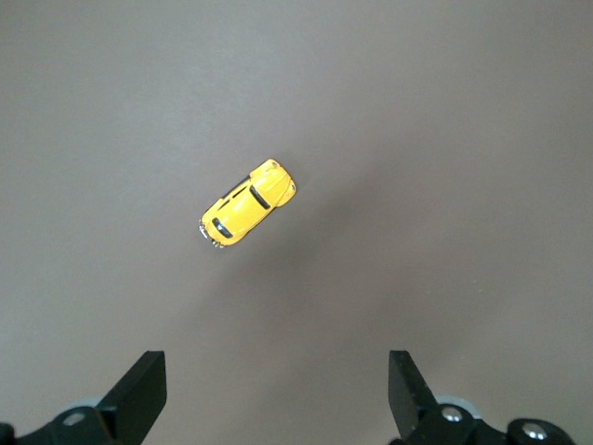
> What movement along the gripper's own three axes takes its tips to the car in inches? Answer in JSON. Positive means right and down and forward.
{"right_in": -2, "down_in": -2, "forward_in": 9}
